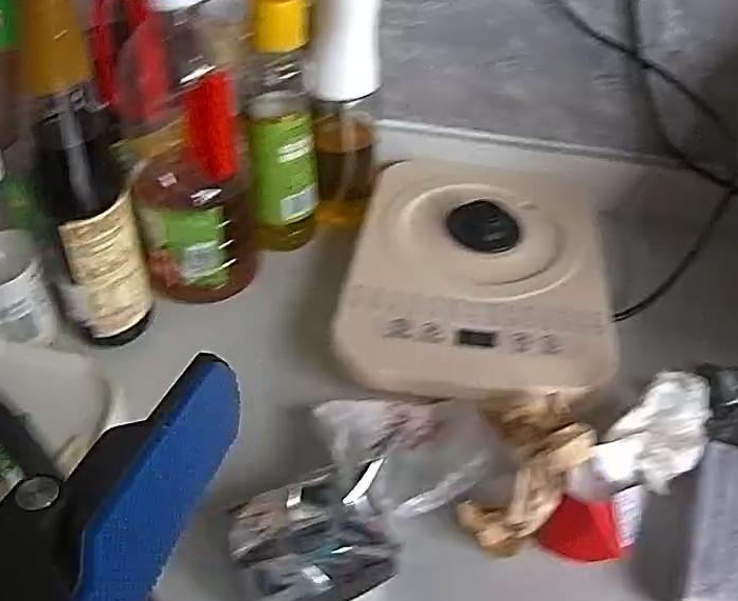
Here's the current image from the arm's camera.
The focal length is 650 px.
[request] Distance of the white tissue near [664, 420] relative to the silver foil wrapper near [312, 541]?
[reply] 7.6 inches
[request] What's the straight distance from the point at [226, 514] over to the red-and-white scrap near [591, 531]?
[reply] 7.1 inches
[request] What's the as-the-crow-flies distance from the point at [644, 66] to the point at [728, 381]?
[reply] 10.0 inches
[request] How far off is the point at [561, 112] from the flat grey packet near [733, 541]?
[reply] 13.8 inches
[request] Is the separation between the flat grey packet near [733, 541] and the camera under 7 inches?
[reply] No
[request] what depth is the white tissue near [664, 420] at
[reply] 12.6 inches
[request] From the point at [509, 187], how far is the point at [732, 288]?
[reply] 7.7 inches
